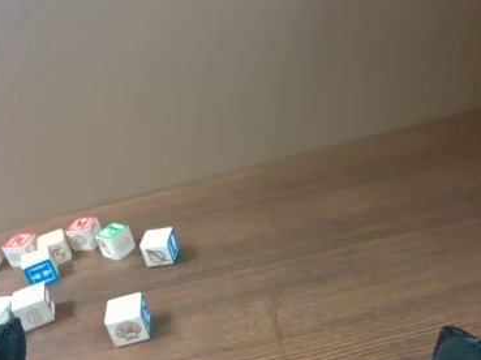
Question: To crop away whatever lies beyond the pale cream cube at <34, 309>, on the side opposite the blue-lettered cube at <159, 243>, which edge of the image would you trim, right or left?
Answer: left

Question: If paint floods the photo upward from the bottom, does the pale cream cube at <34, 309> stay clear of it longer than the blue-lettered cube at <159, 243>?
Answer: no

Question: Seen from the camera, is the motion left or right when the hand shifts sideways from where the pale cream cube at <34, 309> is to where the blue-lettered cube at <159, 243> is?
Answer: right

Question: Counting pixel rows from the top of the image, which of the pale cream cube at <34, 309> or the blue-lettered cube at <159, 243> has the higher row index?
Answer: the pale cream cube

